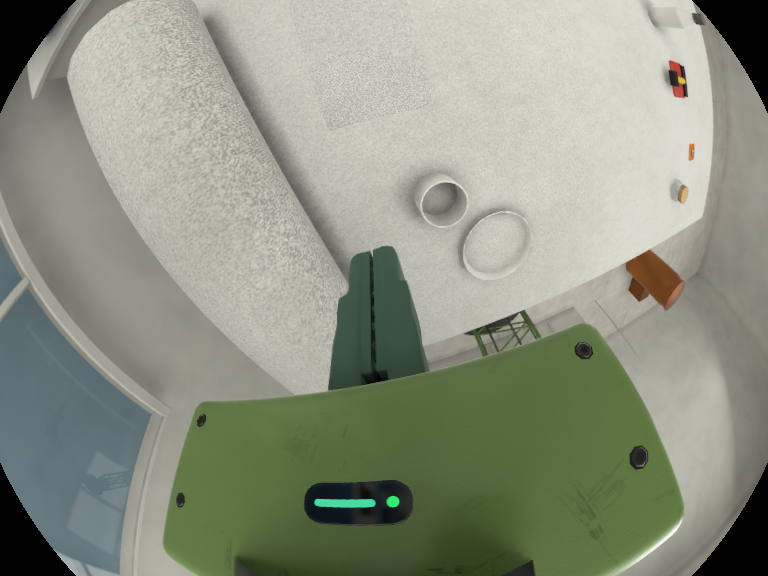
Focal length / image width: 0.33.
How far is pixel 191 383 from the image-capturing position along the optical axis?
937mm

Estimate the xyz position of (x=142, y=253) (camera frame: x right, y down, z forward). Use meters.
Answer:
(-1.197, -0.171, 0.847)

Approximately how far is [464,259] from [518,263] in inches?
6.10

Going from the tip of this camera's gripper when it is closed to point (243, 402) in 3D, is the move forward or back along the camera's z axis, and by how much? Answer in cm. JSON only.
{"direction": "back", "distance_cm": 9.0}

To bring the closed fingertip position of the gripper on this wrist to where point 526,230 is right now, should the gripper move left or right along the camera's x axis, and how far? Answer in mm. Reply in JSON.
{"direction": "right", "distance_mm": 335}

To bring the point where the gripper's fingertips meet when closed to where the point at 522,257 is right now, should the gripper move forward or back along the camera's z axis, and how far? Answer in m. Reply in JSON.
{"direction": "forward", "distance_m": 0.414}

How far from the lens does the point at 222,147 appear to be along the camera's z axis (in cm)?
23.8

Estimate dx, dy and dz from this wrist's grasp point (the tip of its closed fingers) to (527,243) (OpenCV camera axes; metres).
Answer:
(0.348, -0.085, 0.392)

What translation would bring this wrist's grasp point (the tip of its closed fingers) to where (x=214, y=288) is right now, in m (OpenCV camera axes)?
(-0.226, 0.022, 0.148)

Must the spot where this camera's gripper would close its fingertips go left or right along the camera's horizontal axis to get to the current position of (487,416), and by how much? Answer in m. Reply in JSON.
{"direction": "right", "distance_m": 0.022}

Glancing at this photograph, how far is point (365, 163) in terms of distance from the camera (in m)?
0.421

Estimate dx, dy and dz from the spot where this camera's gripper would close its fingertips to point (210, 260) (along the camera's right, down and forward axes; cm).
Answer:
(-21.8, -1.3, 12.8)

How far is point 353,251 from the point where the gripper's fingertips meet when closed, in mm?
396

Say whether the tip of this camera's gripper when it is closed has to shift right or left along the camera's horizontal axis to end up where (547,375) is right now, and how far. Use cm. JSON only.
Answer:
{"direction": "right", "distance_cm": 3.4}

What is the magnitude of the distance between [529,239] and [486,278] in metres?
0.144

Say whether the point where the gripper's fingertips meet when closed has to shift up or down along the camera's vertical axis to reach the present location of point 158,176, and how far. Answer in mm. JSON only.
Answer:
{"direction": "up", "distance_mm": 110}

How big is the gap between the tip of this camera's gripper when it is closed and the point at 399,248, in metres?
0.398

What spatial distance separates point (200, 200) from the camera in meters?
0.236

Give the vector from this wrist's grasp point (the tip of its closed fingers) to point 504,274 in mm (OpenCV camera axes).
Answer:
(304, -12, 439)
